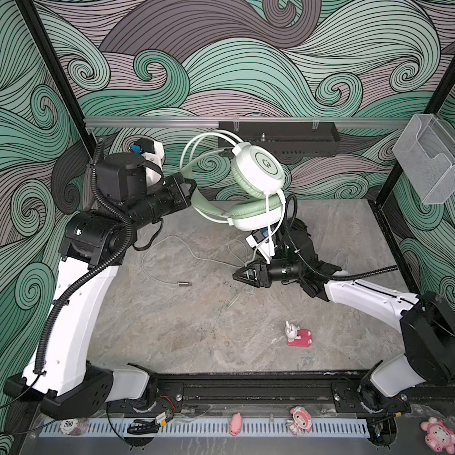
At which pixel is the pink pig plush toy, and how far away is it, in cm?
(436, 430), 67.2 cm
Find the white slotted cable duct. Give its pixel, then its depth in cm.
(98, 427), 70.7 cm
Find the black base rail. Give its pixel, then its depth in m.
(201, 390), 0.775 m
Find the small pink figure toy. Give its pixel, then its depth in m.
(236, 422), 0.698 m
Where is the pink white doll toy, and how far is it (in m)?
(300, 422), 0.685 m
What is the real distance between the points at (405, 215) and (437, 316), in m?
0.745
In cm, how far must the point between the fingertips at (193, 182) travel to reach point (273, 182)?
20.9
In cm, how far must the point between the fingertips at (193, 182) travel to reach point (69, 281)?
31.7
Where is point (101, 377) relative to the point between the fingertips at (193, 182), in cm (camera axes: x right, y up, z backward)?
-11.6, -33.0, 17.6
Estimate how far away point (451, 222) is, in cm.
88.1
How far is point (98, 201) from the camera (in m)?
0.418
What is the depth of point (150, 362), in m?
0.810
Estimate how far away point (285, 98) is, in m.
0.943
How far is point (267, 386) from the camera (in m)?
0.778
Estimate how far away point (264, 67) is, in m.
0.861
